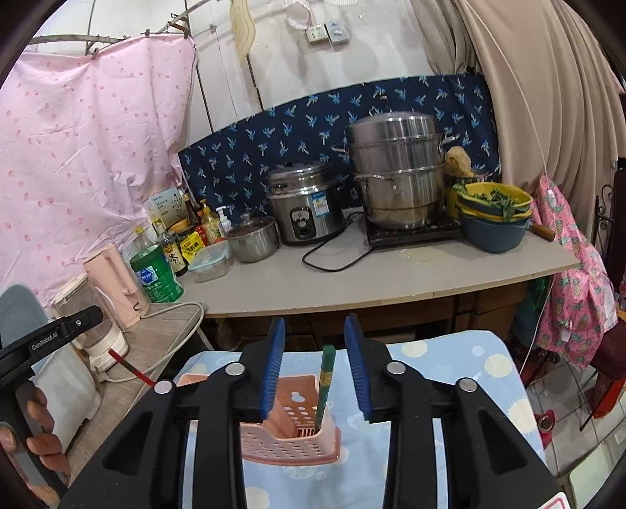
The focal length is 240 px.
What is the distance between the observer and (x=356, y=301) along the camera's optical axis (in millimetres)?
506

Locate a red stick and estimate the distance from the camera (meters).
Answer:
(131, 369), 0.188 meters

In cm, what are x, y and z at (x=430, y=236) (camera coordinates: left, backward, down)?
(-32.2, -62.2, -7.4)

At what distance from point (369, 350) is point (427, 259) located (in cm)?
55.6

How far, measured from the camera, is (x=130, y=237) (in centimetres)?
75.0

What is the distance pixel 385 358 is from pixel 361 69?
1130 millimetres

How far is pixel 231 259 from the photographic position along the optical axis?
0.835 meters

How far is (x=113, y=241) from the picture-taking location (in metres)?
0.651

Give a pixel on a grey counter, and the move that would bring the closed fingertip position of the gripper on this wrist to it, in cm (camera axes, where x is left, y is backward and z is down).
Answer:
[391,282], offset (-17.4, -40.2, 0.7)

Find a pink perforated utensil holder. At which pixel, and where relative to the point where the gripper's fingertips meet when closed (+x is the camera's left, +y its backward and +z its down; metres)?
(292, 441), offset (0.025, -0.075, 0.150)

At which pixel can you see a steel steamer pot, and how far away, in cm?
(399,172), 55.0 cm

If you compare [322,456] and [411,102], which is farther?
[411,102]

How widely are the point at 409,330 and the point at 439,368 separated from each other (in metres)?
0.344

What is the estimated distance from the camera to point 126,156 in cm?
69.2

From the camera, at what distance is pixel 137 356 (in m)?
0.433

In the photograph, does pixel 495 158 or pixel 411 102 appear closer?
pixel 495 158

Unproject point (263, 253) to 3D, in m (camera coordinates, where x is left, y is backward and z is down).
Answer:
(0.171, -0.804, -0.031)

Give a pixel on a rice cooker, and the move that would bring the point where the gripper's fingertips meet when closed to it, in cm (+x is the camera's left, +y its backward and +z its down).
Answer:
(303, 210), offset (3.5, -61.3, -20.1)

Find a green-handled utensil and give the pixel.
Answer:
(326,386)

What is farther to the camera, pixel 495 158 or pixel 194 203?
pixel 194 203

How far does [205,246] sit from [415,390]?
1.002m

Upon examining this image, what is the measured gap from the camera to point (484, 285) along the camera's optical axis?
1.442 ft

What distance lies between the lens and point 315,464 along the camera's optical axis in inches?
9.62
